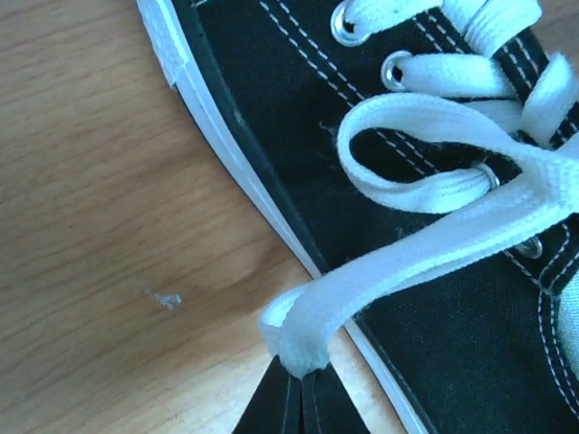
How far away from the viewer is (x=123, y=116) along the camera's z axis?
0.397 feet

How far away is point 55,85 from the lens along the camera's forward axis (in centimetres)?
11.7

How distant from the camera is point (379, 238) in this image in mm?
106

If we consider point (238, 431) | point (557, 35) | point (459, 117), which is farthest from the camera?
point (557, 35)

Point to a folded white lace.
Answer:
(439, 242)

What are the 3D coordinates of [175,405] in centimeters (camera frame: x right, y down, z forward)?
(-3.5, 5.8, 12.4)

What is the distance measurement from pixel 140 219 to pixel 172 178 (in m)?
0.015

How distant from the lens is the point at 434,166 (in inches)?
4.03

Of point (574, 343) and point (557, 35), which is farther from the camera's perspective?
point (557, 35)

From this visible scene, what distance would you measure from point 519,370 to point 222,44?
117 millimetres

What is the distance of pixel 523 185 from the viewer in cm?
7.7

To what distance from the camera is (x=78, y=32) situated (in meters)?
0.118

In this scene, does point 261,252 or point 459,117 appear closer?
point 459,117

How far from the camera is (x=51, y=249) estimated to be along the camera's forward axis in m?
0.116

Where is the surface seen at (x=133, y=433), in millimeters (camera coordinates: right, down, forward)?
(-47, 65, 121)

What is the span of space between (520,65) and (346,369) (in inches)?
4.03

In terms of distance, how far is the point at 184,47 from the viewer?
100mm

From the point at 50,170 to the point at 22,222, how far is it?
0.053 ft
